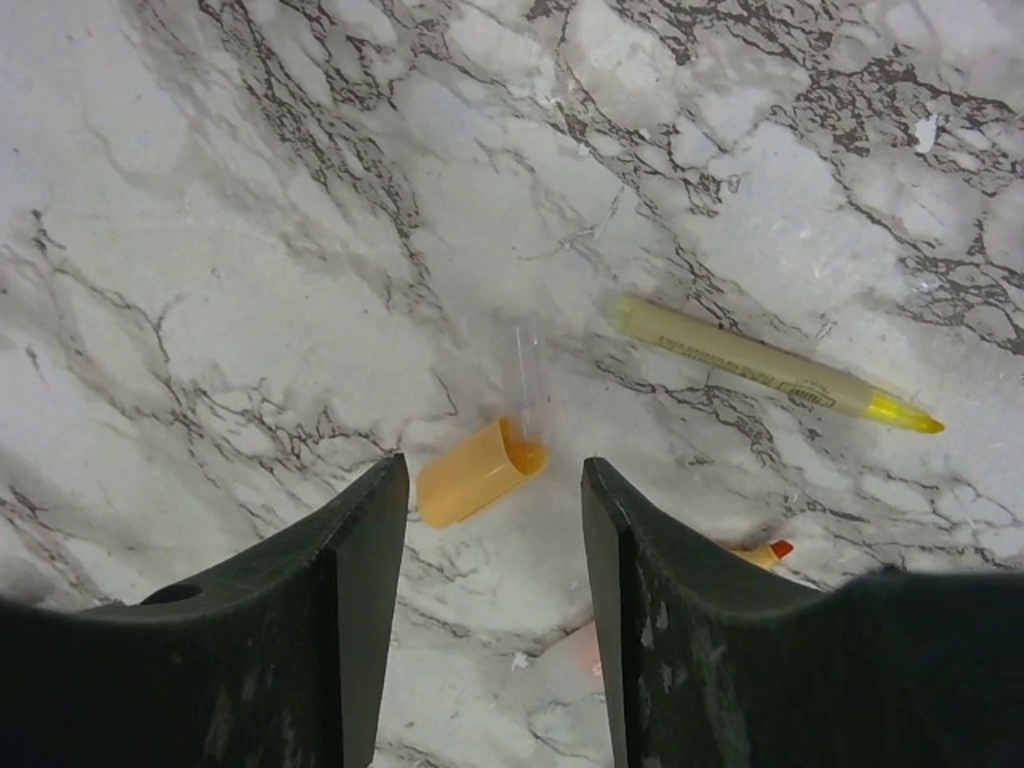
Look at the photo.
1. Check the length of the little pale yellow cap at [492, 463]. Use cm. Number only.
4.2
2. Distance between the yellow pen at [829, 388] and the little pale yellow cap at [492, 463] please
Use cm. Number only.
10.4
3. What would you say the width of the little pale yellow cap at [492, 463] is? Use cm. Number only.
2.2
